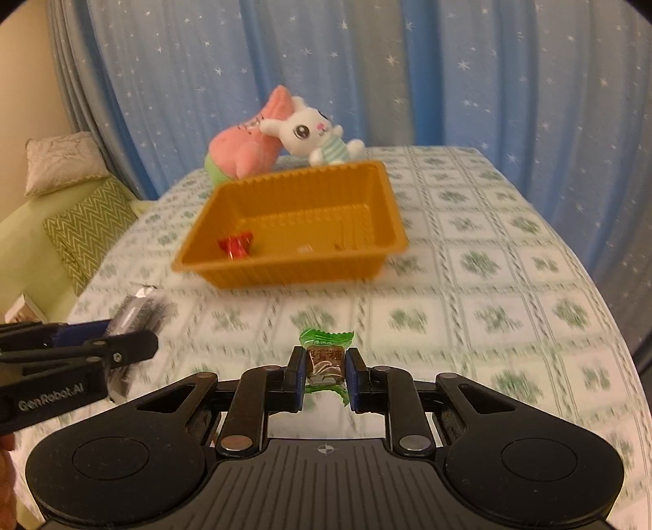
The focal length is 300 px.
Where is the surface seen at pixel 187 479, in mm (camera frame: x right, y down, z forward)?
(-25, 36, 43)

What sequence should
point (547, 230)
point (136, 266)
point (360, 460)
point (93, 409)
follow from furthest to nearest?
point (136, 266)
point (547, 230)
point (93, 409)
point (360, 460)

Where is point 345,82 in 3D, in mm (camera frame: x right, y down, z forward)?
(56, -542, 699)

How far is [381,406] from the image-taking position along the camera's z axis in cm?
9.0

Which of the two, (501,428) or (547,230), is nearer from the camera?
(501,428)

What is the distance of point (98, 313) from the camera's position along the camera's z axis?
379 mm

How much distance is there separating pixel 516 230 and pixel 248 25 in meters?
0.92

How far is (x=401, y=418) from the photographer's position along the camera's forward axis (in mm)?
67

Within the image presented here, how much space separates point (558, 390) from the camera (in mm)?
208

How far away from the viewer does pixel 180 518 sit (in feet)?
0.11

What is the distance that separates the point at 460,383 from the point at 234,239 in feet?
1.21

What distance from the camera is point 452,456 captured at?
1.98 inches

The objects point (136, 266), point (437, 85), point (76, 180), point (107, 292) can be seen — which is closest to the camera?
point (107, 292)

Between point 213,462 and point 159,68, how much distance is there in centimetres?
125.4

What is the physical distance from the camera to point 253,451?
0.181 ft

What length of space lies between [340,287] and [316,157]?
0.30 meters

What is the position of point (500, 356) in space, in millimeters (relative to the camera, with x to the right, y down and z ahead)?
(167, 71, 252)

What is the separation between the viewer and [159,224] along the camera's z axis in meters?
0.55

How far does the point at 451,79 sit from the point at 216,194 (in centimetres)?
62.7

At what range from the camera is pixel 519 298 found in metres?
0.30

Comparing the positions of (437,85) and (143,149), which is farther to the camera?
(143,149)

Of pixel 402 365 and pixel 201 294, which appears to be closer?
pixel 402 365

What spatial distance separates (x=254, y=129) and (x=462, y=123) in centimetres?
52.1
